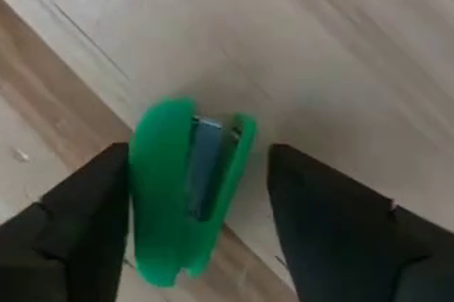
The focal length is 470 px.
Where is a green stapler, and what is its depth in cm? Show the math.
Location: (186, 189)
Edge pixels: (148, 282), (199, 117)
Apparent span = sqrt((199 - 148)^2 + (282 - 117)^2) = 173 px
Real span: about 3.6 cm
Depth = focal length * real span / apparent span = 470 * 3.6 / 173 = 9.8 cm
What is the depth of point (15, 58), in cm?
11.2
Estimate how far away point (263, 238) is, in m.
0.11
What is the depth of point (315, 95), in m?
0.11
